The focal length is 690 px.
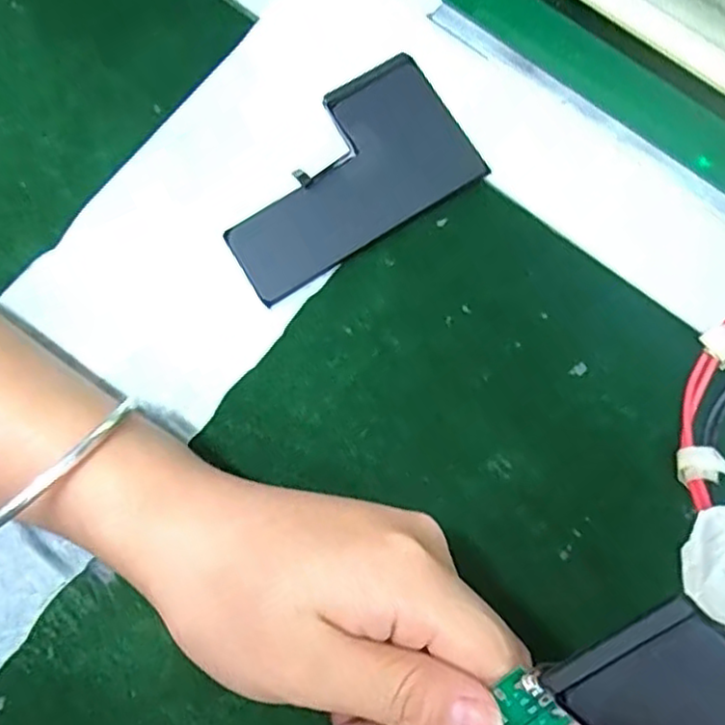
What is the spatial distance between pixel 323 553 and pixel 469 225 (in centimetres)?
14.2

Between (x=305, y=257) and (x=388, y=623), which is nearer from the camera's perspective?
(x=388, y=623)

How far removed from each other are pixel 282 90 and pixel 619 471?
0.21 metres

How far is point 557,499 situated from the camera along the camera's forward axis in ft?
0.79

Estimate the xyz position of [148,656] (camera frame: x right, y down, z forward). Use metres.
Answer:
(-0.073, 0.100, 0.234)

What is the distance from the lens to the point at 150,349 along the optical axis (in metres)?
0.33

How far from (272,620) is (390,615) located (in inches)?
1.13

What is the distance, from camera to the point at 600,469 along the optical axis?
0.792 ft

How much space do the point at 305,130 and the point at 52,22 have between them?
112 millimetres

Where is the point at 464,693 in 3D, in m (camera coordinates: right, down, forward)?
(0.025, 0.080, 0.167)

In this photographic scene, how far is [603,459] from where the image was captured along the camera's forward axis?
0.24 m

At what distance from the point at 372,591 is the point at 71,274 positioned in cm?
18.6

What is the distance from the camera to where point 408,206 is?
0.849ft

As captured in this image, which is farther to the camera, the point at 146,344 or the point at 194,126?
the point at 146,344

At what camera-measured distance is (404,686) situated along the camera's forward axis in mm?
165

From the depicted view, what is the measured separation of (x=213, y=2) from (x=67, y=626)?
246mm

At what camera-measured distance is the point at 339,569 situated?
17.0 cm

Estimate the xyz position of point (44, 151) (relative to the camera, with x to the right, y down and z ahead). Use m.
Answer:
(-0.127, -0.084, 0.275)

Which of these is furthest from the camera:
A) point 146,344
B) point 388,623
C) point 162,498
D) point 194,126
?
point 146,344

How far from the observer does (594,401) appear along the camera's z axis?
0.25 m

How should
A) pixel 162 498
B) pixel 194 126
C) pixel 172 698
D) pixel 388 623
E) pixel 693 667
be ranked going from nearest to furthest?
pixel 693 667
pixel 388 623
pixel 162 498
pixel 172 698
pixel 194 126

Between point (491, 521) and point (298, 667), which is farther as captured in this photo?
point (491, 521)

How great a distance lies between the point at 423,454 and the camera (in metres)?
0.24
